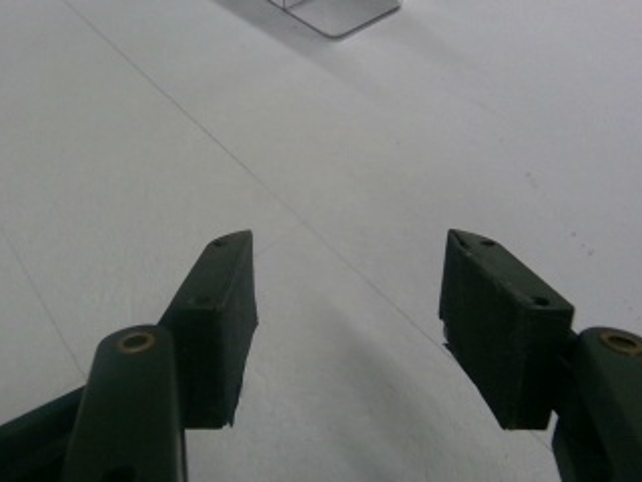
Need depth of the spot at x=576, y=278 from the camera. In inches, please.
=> ~6.3 inches
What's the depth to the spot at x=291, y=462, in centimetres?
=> ~12.4 centimetres
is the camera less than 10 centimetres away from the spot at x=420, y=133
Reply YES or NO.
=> NO
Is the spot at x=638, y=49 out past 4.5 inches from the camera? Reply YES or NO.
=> YES
